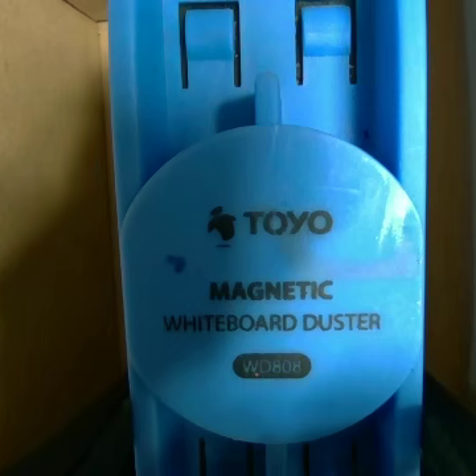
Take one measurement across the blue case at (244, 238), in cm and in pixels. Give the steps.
Real size ≈ 4.8 cm
Edge pixels: (120, 238), (423, 238)
Apparent size = 423 − 120 = 303 px
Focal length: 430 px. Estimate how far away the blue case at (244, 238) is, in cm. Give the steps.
Depth = focal length × real size / apparent size = 430 × 4.8 / 303 = 6.8 cm
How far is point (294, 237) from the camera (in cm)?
6.8
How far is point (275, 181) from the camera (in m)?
0.068
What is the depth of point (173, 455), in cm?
7.8
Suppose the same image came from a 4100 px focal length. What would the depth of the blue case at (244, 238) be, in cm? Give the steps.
Depth = focal length × real size / apparent size = 4100 × 4.8 / 303 = 65.0 cm
